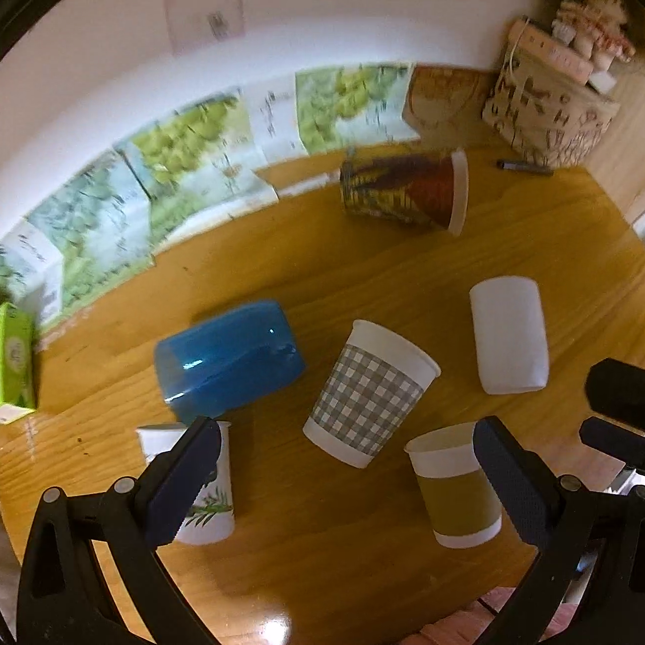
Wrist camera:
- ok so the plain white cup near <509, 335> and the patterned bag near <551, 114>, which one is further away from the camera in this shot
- The patterned bag is deeper.
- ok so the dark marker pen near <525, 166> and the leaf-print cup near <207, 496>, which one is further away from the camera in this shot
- The dark marker pen is deeper.
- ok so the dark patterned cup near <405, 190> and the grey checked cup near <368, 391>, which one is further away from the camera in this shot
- The dark patterned cup is deeper.
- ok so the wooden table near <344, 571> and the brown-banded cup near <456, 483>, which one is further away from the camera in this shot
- The wooden table is deeper.
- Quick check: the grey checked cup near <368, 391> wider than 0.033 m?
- Yes.
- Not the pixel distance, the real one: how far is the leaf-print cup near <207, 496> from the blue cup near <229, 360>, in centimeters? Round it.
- About 9 cm.
